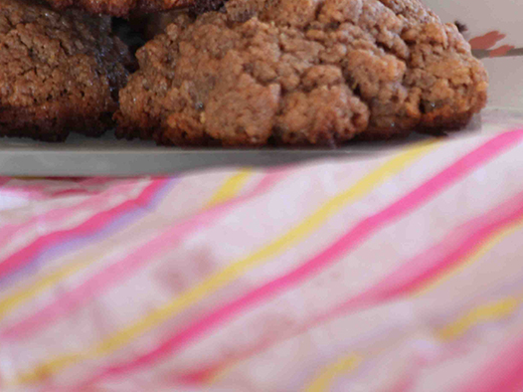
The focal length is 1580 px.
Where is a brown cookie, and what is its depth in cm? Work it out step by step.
Pixel: (301, 68)
Endpoints: (122, 89), (477, 61)
Apparent size = sqrt((477 - 122)^2 + (89 - 61)^2) = 356 px
Actual size: about 6.0 cm
Distance = focal length * actual size / apparent size = 1580 * 6.0 / 356 = 26.6 cm
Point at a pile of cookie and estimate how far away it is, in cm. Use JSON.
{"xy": [162, 1], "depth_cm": 27.0}
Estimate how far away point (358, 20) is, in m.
0.27
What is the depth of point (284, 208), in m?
0.25
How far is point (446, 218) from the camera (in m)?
0.25
